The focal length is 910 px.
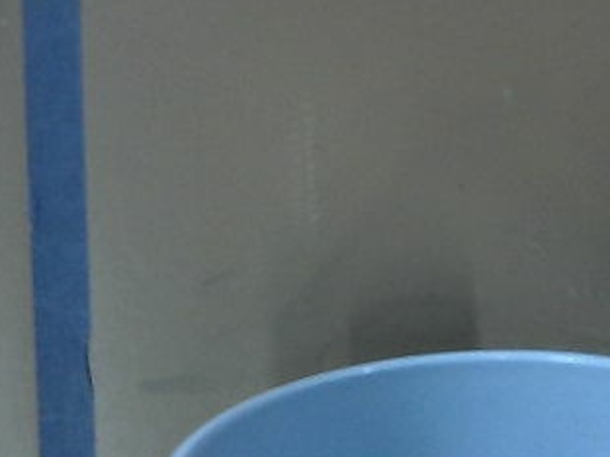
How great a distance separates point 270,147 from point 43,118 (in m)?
0.040

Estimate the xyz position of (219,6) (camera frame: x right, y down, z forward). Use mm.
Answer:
(-15, -39, 163)

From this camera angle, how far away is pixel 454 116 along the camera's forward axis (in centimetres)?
16.1

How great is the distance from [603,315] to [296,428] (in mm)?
59

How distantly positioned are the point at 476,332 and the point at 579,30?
5.7cm

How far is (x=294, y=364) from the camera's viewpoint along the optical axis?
0.165m

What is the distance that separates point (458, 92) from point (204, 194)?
1.91 inches

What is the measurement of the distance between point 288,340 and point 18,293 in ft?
0.160

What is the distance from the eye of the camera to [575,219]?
160 millimetres

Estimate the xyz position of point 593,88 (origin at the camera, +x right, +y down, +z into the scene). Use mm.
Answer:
(51, -25, 159)

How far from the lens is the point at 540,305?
16.1 cm

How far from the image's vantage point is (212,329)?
166 mm

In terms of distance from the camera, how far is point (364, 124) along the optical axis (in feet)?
0.532

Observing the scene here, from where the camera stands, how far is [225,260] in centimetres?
16.5

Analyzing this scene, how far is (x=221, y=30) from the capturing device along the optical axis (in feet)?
0.536

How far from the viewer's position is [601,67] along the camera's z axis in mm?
159

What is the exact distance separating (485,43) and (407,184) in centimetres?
2.8

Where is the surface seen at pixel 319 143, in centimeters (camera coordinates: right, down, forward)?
(0.3, -1.5, 16.3)
